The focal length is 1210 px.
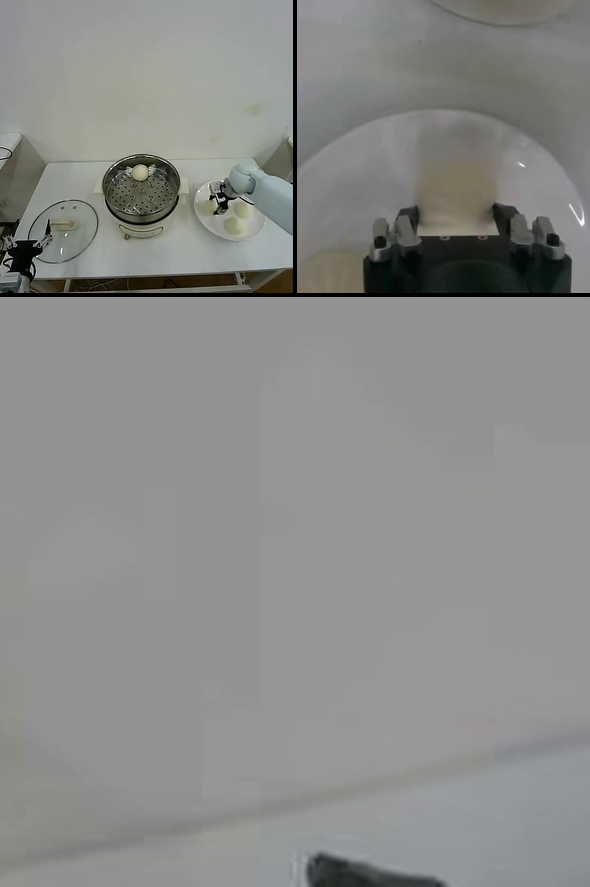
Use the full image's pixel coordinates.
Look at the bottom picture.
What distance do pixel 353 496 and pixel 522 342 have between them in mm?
118

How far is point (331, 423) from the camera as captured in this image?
67.7 centimetres

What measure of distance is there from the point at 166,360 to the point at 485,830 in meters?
0.297

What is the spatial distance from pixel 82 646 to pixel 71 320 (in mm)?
186

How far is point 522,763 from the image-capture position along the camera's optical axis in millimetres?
706

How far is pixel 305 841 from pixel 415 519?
18.6 cm

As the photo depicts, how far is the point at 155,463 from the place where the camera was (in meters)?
0.676

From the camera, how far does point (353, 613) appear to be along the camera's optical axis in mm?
700

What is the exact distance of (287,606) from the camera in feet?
2.286

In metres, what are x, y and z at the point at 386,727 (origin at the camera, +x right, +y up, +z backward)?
(0.048, -0.077, -0.715)

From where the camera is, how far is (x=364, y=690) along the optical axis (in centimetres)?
71.0

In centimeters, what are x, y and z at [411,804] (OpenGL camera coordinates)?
(6.0, -11.6, -69.0)

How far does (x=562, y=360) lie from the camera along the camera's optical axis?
678 millimetres

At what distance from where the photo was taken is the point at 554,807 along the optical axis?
25.72 inches

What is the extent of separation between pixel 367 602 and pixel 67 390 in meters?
0.206

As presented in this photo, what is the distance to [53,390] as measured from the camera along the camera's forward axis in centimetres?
66.3

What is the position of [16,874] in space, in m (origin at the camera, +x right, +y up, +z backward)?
(-0.166, -0.169, -0.708)

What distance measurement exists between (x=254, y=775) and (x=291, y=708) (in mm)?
45
